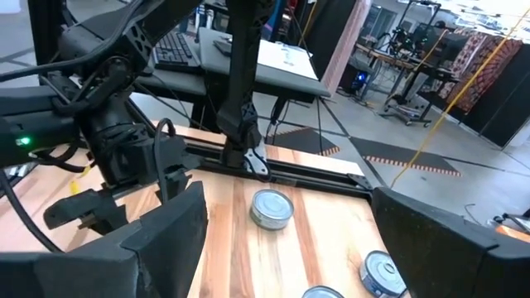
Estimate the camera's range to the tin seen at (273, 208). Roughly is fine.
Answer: about 537 mm
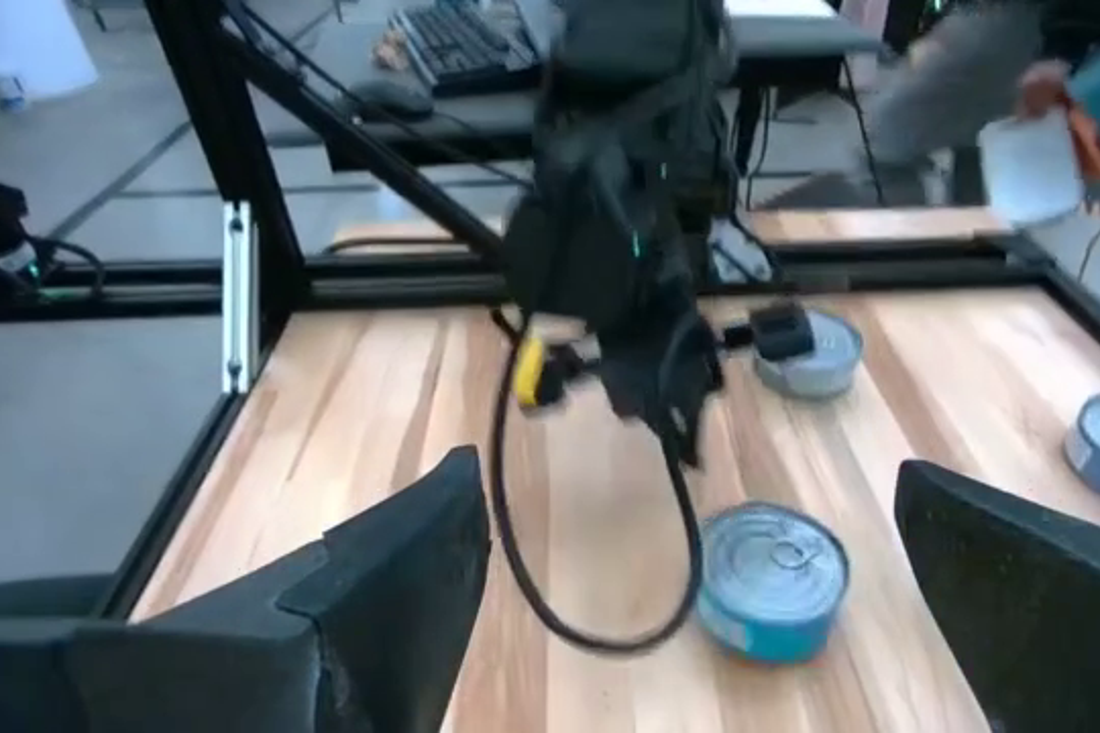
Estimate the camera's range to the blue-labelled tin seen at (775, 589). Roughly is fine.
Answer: about 357 mm
